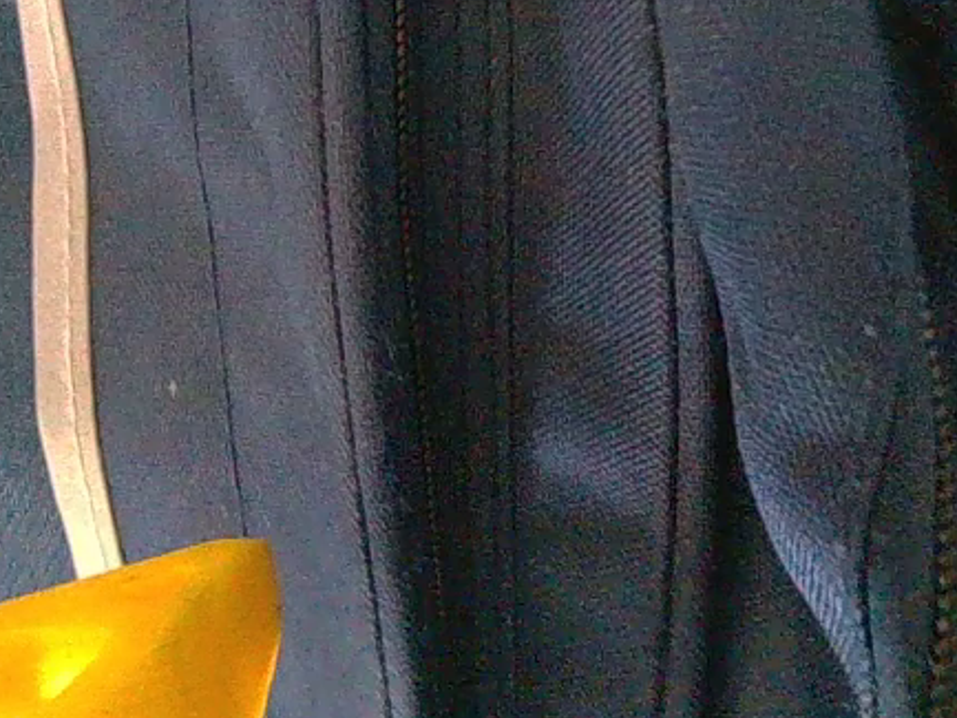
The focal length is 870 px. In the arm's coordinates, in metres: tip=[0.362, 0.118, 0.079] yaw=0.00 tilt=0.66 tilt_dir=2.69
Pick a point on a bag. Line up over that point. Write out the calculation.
Bag: at (573, 299)
Spot straight below the gripper: (587, 562)
Offset right in the image ≈ -0.005 m
Offset up in the image ≈ 0.029 m
Image right, in the arm's axes = (cos(yaw), sin(yaw)) = (cos(0.00), sin(0.00)) = (1.000, 0.000)
Image up, in the arm's axes = (-sin(yaw), cos(yaw)) = (0.000, 1.000)
Move = offset right × image right + offset up × image up = -0.005 × (1.000, 0.000) + 0.029 × (0.000, 1.000) = (-0.005, 0.029) m
Target = tip + move = (0.362, 0.118) + (-0.005, 0.029) = (0.357, 0.147) m
Length of the move = √((-0.005)² + 0.029²) = 0.029 m
Lined up before the move (within 0.02 m)? 0.029 ≥ 0.02, so no
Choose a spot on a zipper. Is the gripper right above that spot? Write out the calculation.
Zipper: at (942, 630)
Spot straight below the gripper: (587, 562)
Offset right in the image ≈ 0.038 m
Offset up in the image ≈ 0.009 m (measured parallel to the ground, though from here the point appears below the landing spot)
Image right, in the arm's axes = (cos(yaw), sin(yaw)) = (cos(0.00), sin(0.00)) = (1.000, 0.000)
Image up, in the arm's axes = (-sin(yaw), cos(yaw)) = (0.000, 1.000)
Move = offset right × image right + offset up × image up = 0.038 × (1.000, 0.000) + 0.009 × (0.000, 1.000) = (0.038, 0.009) m
Target = tip + move = (0.362, 0.118) + (0.038, 0.009) = (0.400, 0.127) m
Length of the move = √(0.038² + 0.009²) = 0.039 m
Lined up (within 0.02 m)? 0.039 ≥ 0.02, so no
